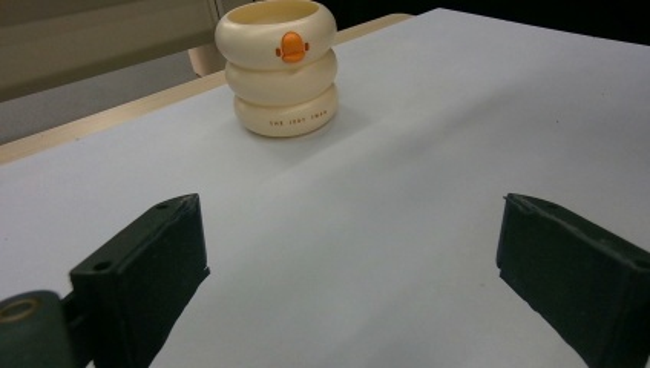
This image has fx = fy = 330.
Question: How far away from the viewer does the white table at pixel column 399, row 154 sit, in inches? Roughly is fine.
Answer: 11 inches.

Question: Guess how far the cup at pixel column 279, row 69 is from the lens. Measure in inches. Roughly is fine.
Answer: 11 inches.

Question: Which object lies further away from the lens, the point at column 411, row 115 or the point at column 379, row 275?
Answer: The point at column 411, row 115.

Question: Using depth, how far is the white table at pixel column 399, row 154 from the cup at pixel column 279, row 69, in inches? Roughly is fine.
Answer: 5 inches.

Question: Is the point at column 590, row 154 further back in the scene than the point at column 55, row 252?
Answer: Yes.

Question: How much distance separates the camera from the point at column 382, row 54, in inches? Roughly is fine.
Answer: 18 inches.

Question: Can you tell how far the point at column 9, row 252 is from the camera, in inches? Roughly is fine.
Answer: 9 inches.

